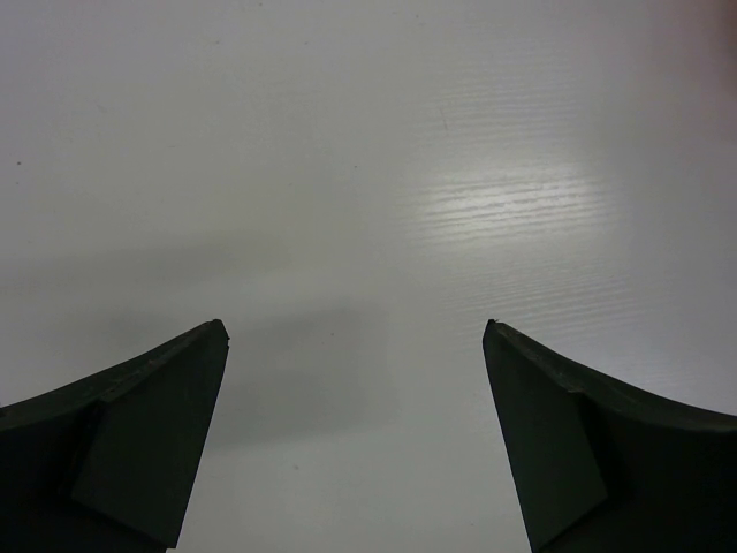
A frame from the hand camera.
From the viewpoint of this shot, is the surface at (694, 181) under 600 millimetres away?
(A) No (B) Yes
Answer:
B
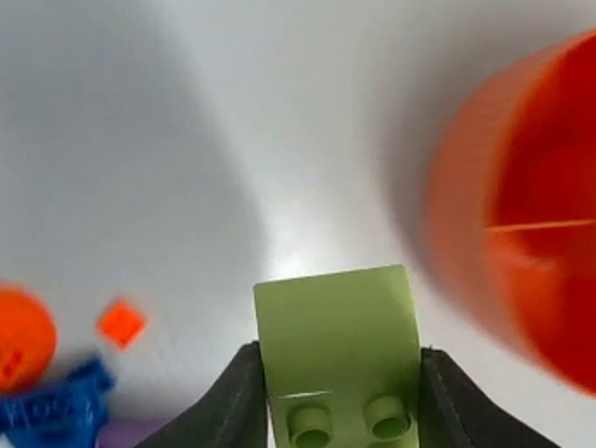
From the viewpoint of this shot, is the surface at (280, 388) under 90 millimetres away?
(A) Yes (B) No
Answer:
B
